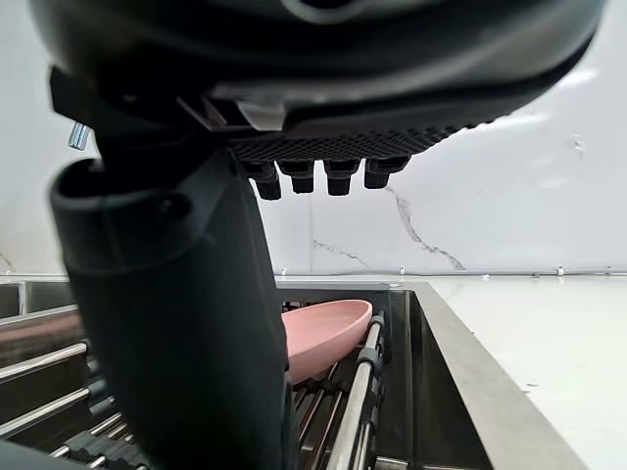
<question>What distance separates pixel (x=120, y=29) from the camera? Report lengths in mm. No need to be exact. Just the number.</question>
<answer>40</answer>
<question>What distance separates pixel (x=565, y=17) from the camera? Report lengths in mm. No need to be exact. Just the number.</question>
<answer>44</answer>
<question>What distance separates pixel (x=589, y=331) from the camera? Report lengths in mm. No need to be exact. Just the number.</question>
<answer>208</answer>
